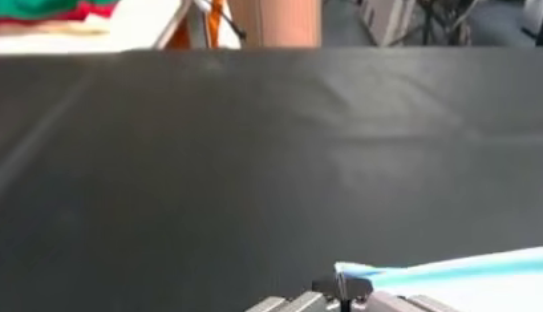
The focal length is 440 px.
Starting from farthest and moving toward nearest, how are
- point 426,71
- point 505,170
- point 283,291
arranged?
point 426,71 → point 505,170 → point 283,291

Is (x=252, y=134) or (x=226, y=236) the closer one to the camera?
(x=226, y=236)

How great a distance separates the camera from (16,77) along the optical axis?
40.6 centimetres

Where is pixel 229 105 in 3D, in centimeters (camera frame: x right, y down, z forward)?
(-3.5, -4.2, 38.1)

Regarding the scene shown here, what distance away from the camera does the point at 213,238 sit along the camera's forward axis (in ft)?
0.844

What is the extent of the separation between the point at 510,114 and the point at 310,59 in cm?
20.8

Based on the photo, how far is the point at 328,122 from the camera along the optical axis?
363 millimetres

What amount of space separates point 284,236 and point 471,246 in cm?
11.6

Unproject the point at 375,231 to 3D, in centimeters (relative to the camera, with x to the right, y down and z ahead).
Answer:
(6.4, 4.7, 26.3)

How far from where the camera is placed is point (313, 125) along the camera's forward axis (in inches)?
14.19

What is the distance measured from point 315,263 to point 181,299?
7.4cm

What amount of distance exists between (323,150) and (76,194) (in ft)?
0.553

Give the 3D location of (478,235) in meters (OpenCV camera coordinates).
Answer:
(0.132, 0.051, 0.261)

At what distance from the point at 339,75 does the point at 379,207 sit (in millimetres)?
192

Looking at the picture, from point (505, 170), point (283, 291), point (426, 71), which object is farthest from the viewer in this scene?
point (426, 71)

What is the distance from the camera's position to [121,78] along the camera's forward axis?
41.0 centimetres

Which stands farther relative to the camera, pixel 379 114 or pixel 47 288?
pixel 379 114

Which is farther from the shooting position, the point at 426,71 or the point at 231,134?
the point at 426,71

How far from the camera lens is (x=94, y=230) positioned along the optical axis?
0.857 ft

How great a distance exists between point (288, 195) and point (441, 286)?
0.113m

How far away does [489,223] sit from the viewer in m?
0.270

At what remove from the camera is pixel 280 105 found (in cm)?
38.5

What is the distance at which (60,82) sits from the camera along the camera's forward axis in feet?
1.315
